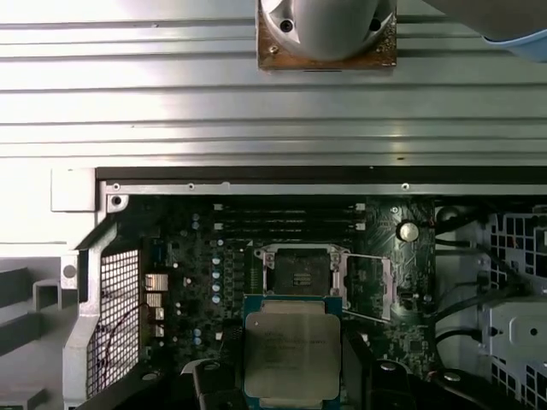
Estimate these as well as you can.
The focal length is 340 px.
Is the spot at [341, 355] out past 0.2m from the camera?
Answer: no
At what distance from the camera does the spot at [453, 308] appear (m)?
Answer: 0.313m
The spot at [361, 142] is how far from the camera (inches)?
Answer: 15.3in
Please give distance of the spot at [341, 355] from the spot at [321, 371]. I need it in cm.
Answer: 1.2cm
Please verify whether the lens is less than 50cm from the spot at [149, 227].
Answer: yes
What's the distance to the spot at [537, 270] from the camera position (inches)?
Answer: 11.7in
